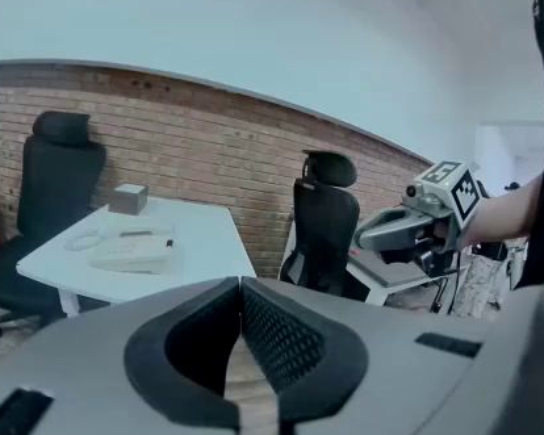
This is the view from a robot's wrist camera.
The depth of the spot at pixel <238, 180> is 119.3 cm.
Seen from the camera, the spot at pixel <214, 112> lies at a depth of 100.3 cm.
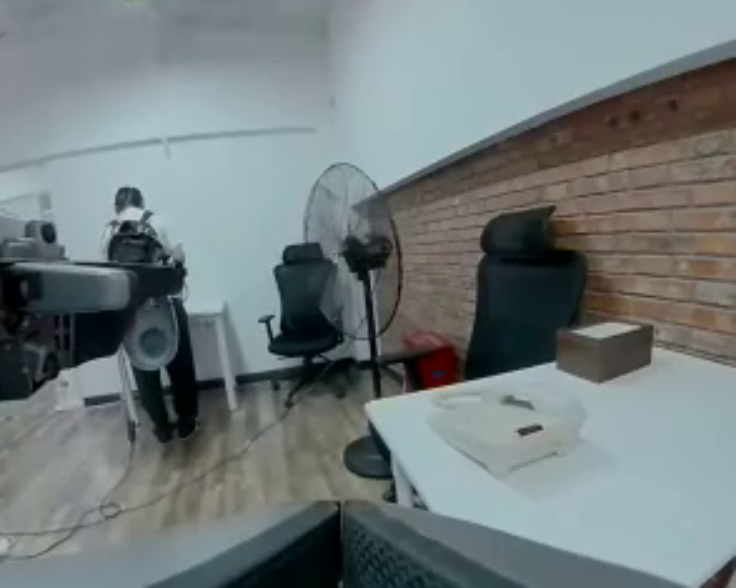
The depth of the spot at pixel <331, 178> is 167.1 cm.
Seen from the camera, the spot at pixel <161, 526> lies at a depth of 136.7 cm.
